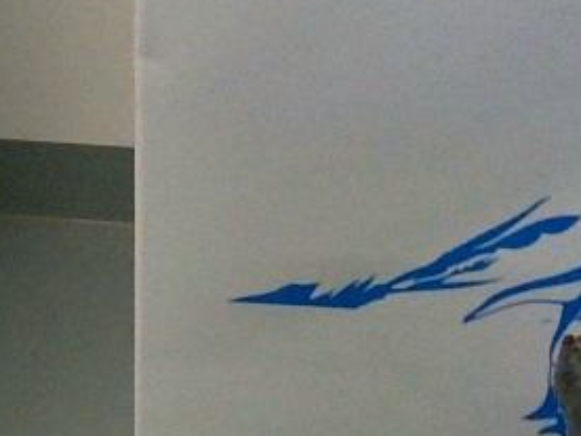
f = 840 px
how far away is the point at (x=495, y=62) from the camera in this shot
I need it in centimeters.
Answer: Depth: 25.4 centimeters.
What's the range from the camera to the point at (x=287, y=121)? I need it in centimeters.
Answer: It's roughly 25.9 centimeters from the lens.
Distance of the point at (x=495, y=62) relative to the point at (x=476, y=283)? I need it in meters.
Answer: ~0.078 meters
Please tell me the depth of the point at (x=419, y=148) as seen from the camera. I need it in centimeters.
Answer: Maybe 26.9 centimeters.
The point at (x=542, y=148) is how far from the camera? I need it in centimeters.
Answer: It's about 27.0 centimeters away.
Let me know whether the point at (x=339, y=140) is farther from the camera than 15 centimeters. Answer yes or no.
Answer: yes
